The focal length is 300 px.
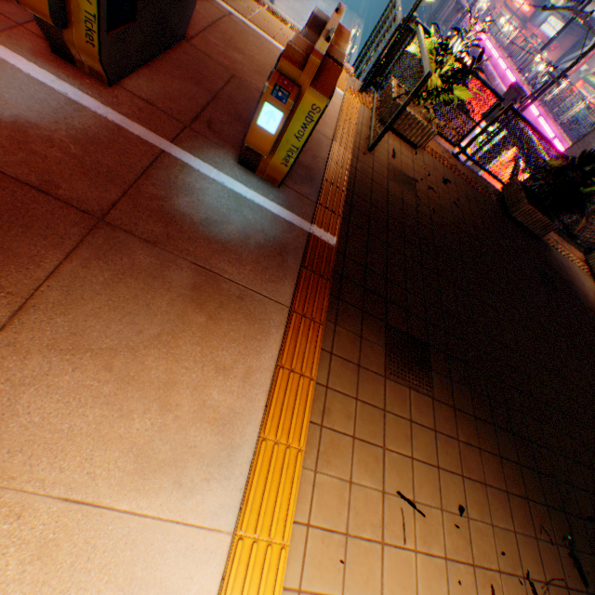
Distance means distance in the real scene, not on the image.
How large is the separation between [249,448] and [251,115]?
11.9 feet

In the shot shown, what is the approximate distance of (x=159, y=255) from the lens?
2174 millimetres

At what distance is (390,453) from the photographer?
233 centimetres

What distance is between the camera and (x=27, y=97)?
7.42 feet

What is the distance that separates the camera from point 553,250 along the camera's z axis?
712cm

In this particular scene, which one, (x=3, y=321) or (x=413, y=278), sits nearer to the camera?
(x=3, y=321)

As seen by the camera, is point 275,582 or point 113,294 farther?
point 113,294

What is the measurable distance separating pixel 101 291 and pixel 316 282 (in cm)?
169

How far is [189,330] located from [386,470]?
1781 mm

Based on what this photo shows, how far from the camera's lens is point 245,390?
2010 mm

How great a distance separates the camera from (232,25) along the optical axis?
4523mm

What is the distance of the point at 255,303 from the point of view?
93.4 inches

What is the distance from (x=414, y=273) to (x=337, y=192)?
4.55 ft

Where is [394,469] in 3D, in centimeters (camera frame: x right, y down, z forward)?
(74, 132, 227)

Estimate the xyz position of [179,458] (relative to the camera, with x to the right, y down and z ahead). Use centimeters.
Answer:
(-66, 90, 166)

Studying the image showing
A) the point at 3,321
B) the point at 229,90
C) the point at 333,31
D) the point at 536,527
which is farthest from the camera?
the point at 229,90

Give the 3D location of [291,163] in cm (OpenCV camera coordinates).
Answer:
(-6, -127, 281)

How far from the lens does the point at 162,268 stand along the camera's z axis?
2.14 m

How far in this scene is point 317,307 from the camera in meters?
2.66

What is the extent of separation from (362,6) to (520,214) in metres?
51.1

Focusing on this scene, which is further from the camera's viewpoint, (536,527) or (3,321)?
(536,527)

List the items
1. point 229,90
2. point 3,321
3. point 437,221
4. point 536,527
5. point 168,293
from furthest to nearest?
point 437,221, point 229,90, point 536,527, point 168,293, point 3,321

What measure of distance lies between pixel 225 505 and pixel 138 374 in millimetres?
892
